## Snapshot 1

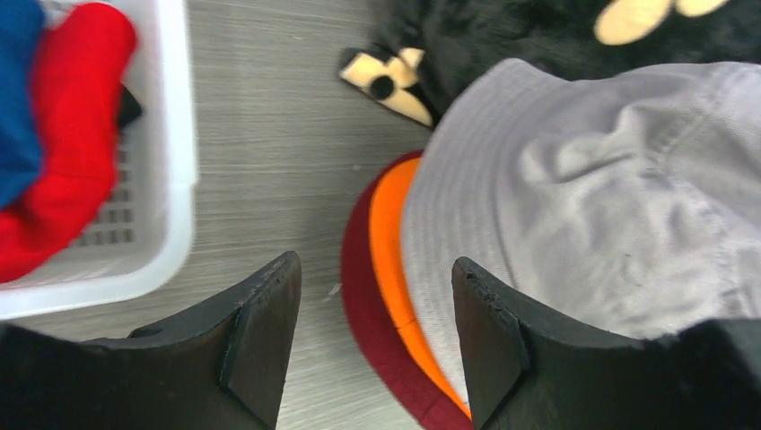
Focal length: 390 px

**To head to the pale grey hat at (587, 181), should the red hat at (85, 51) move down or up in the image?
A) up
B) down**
B

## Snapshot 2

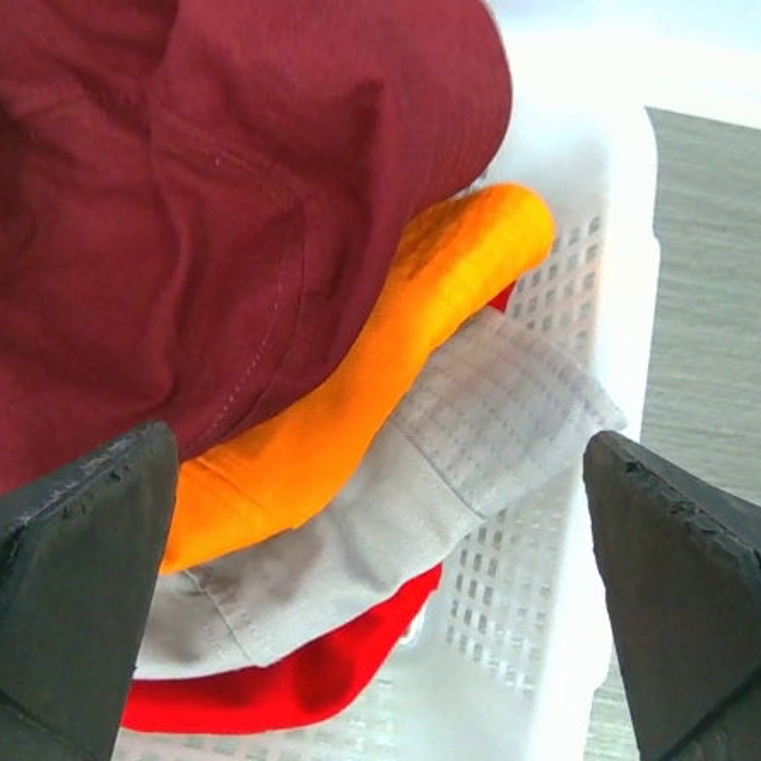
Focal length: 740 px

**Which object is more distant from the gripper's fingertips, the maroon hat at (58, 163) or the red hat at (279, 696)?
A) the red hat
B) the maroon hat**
B

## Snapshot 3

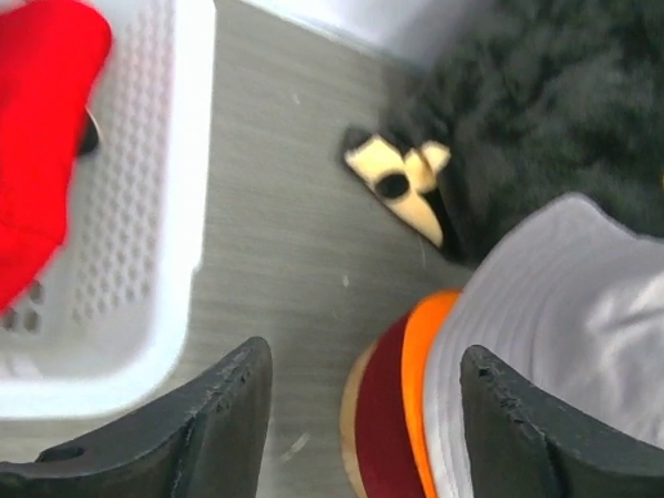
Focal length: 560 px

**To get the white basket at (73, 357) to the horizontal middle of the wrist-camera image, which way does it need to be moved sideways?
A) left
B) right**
B

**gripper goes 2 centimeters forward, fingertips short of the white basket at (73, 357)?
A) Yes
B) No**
A

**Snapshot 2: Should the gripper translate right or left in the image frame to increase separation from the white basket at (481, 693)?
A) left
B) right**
A

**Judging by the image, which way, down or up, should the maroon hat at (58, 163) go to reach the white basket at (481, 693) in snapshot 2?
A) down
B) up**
A

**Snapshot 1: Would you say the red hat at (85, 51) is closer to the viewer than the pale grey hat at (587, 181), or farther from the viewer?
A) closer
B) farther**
B

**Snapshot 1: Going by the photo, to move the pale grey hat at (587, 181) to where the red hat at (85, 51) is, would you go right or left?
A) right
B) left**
B

